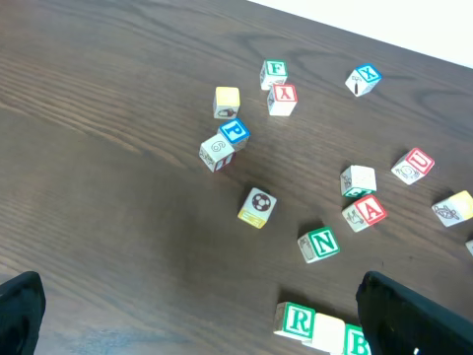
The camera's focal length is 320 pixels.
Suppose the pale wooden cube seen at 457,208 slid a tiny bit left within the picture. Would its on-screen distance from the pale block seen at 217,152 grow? no
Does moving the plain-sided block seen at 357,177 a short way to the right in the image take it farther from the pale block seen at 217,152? yes
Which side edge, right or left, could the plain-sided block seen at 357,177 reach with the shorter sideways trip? right
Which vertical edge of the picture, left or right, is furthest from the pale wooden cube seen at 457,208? left
